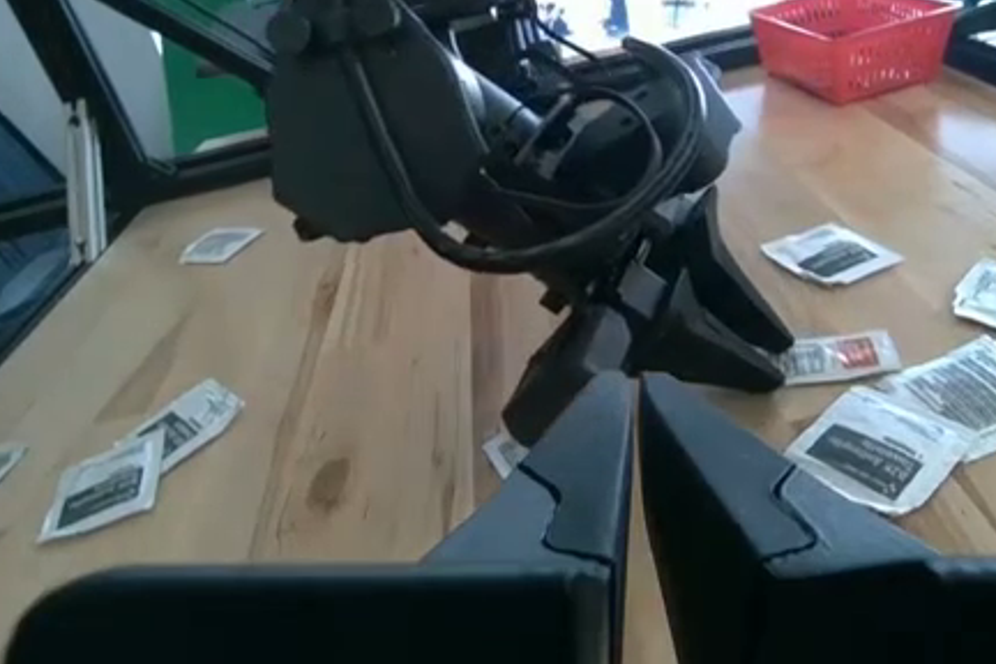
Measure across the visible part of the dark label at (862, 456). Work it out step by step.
Actual size ~ 3.4 cm
Endpoints: (822, 434), (907, 481)
Size in the image = sqrt((907 - 822)**2 + (481 - 434)**2) = 97 px
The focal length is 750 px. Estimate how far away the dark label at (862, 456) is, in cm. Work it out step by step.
Depth = focal length * actual size / size in the image = 750 * 3.4 / 97 = 26.3 cm
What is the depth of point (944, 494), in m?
0.26
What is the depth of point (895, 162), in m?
0.49
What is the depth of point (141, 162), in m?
0.69
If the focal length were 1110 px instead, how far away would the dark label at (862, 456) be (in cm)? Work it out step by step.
Depth = focal length * actual size / size in the image = 1110 * 3.4 / 97 = 38.9 cm
